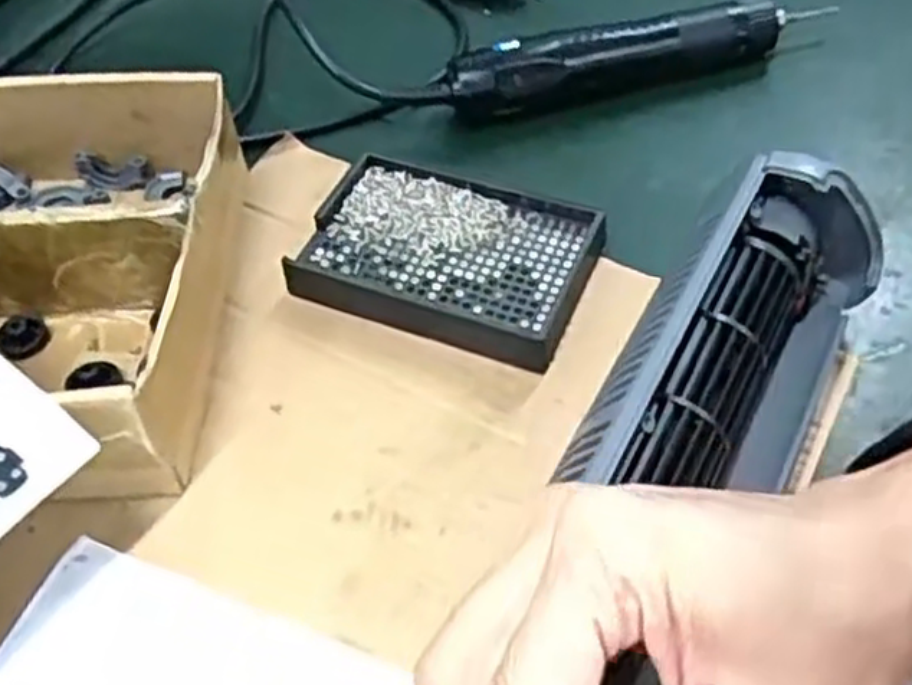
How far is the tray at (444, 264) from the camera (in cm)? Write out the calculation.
Opposite edges: (315, 213), (580, 297)
Real size ≈ 13.9 cm
Size in pixels = √((580 − 315)² + (297 − 213)²) = 278 px
Focal length ≈ 990 px
Distance from the camera = focal length × real size ÷ size in pixels = 990 × 13.9 ÷ 278 = 49.5 cm
